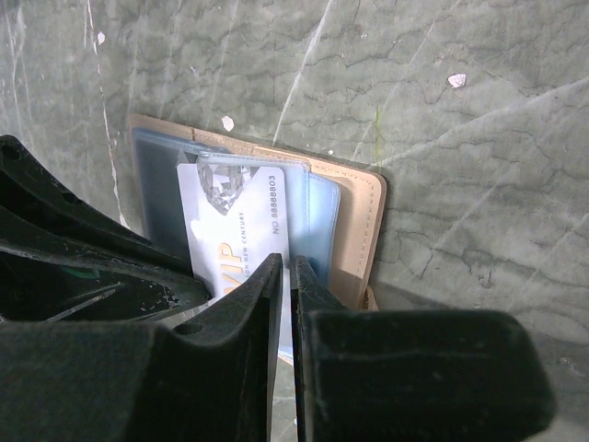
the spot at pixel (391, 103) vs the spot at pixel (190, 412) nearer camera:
The spot at pixel (190, 412).
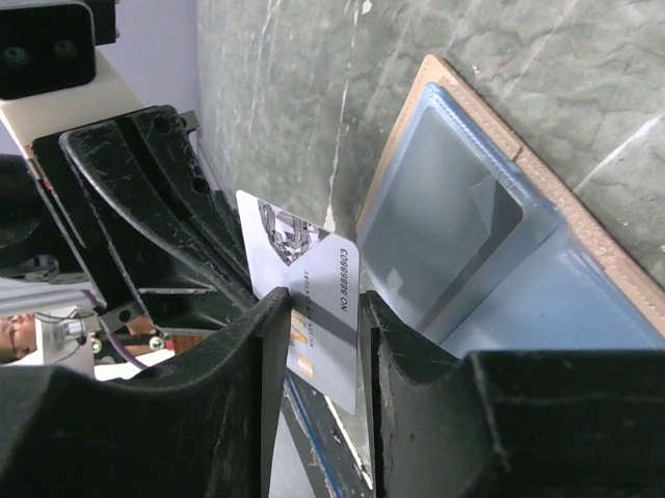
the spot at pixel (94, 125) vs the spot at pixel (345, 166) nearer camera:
The spot at pixel (94, 125).
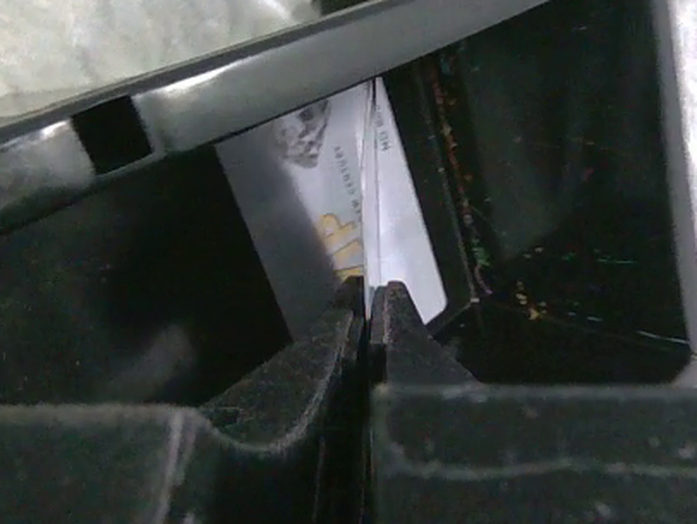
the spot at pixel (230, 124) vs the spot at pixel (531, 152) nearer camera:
The spot at pixel (230, 124).
